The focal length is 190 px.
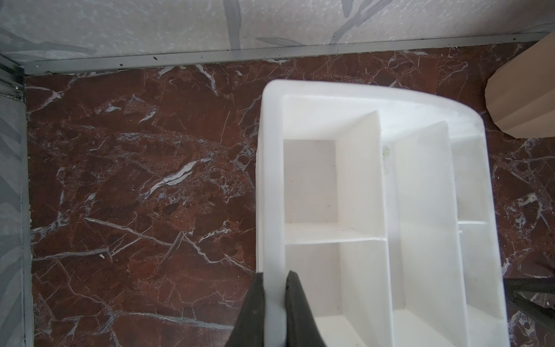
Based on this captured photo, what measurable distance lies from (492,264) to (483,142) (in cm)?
8.5

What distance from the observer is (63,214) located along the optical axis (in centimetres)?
30.7

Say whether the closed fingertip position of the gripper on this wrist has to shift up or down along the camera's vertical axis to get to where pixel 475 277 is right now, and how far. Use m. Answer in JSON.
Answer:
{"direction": "down", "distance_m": 0.026}

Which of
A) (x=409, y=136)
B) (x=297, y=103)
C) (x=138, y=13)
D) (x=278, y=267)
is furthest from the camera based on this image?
(x=138, y=13)

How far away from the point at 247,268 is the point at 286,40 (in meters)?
0.408

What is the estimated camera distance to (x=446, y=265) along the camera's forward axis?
0.449 feet

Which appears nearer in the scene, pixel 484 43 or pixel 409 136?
pixel 409 136

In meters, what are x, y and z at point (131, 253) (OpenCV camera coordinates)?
(-0.234, 0.122, 0.313)

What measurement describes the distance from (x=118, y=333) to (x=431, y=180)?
1.486ft

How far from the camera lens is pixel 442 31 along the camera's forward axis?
0.430m

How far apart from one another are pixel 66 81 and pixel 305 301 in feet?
1.597

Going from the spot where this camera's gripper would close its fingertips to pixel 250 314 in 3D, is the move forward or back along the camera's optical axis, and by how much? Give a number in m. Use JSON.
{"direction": "back", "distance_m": 0.026}

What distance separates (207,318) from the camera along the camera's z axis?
31.6cm

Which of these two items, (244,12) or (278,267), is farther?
(244,12)

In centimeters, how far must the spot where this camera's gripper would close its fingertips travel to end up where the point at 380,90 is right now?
11.5

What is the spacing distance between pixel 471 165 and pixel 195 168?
1.140 ft

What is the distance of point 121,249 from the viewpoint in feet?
1.022

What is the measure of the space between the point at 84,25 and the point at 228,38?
0.215 metres

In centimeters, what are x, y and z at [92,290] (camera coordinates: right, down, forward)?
(-28.5, 17.2, 30.1)

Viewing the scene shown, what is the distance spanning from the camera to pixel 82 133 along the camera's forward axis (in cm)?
32.3

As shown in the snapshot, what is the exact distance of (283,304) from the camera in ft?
0.274

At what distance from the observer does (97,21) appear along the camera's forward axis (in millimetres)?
293

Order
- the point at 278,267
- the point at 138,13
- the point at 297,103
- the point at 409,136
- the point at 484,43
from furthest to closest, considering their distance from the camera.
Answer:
1. the point at 484,43
2. the point at 138,13
3. the point at 409,136
4. the point at 297,103
5. the point at 278,267

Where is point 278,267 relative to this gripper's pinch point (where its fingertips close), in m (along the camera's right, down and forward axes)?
(0.001, -0.010, -0.007)

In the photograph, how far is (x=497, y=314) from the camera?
0.139 metres

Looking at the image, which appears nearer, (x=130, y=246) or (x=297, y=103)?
(x=297, y=103)

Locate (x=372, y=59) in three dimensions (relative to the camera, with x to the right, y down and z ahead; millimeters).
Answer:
(198, -218, 400)
